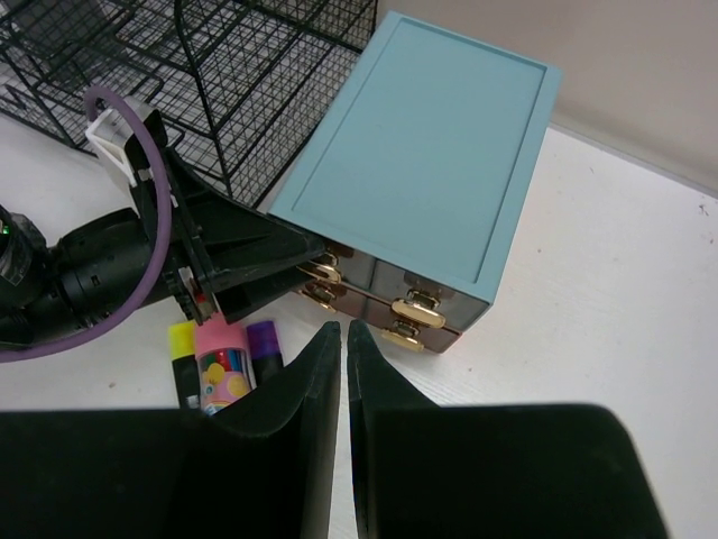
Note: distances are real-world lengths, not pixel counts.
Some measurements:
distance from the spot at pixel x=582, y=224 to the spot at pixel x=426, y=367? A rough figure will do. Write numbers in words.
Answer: twenty-four centimetres
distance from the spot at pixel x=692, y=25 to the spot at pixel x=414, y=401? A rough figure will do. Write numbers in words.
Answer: fifty-one centimetres
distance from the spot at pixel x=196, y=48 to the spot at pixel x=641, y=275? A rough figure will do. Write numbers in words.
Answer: fifty-eight centimetres
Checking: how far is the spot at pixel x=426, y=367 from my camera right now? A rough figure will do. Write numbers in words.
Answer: forty-one centimetres
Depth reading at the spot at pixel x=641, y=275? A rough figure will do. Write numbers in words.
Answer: forty-six centimetres
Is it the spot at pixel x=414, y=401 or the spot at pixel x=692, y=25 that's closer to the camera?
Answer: the spot at pixel x=414, y=401
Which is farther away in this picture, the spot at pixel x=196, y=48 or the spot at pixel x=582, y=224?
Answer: the spot at pixel x=196, y=48
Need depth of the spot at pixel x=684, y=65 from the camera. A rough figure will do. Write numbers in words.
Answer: forty-three centimetres
